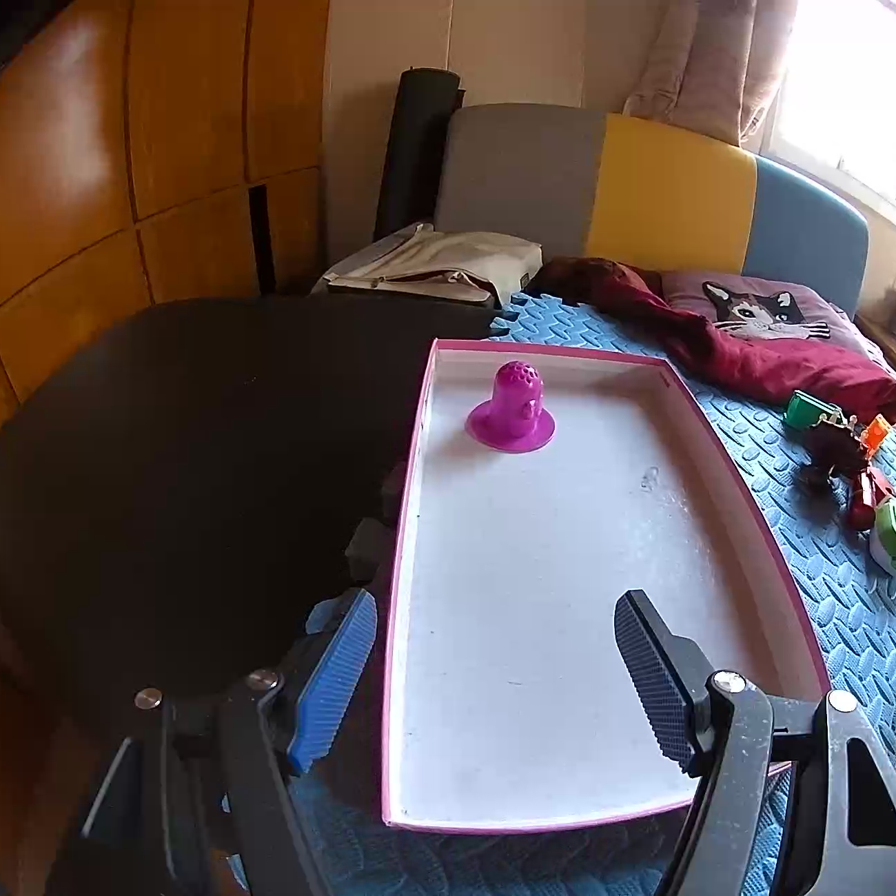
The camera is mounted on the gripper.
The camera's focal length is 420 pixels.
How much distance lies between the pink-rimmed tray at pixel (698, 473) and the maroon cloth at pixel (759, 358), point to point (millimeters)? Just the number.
205
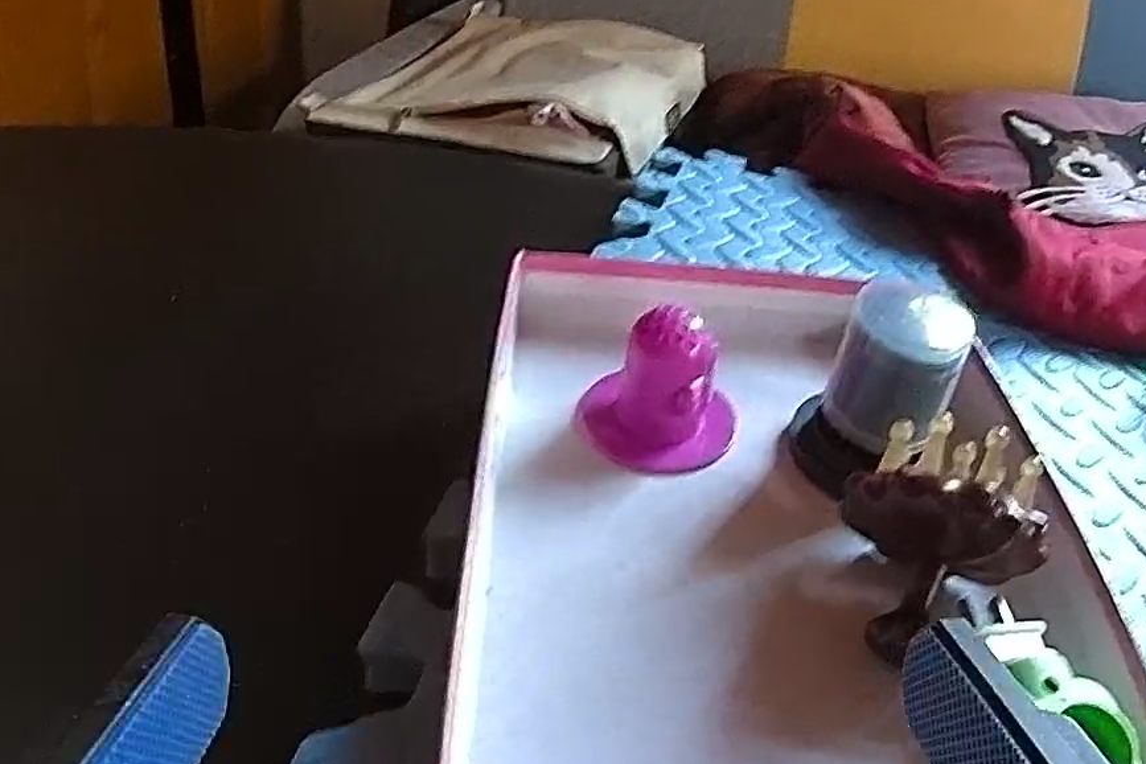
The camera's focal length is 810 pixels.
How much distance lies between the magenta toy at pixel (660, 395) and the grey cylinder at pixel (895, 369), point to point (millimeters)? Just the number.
78
